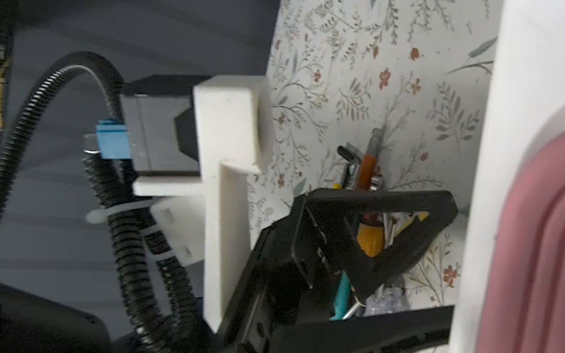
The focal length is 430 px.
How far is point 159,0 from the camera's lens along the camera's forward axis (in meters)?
0.609

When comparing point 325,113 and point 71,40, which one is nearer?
point 325,113

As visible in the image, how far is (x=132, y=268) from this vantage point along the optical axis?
0.169 metres

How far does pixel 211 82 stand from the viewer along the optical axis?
0.523 feet

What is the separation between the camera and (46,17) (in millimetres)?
577

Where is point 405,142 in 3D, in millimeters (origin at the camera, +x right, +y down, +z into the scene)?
(99, -25, 330)

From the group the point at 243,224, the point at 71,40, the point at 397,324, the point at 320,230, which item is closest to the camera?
the point at 397,324

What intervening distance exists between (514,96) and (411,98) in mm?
246

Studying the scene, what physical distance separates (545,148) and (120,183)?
0.152 meters

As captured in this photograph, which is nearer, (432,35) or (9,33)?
(432,35)

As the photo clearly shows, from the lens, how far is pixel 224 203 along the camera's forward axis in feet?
0.545

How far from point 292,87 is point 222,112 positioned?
39.8 centimetres

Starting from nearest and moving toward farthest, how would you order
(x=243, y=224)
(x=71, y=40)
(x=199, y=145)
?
(x=199, y=145) → (x=243, y=224) → (x=71, y=40)

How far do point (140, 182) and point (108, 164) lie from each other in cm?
2.1

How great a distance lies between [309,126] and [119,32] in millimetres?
277

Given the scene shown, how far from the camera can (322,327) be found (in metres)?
0.134

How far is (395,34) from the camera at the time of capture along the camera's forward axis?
0.363m

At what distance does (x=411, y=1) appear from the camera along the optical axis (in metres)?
0.349

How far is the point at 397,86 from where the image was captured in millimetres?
349

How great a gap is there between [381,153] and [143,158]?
0.766ft

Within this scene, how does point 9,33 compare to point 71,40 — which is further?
point 71,40

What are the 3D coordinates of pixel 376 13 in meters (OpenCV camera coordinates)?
(0.089, -0.140, 0.394)

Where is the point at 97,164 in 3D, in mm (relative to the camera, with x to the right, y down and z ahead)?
(-66, -3, 181)
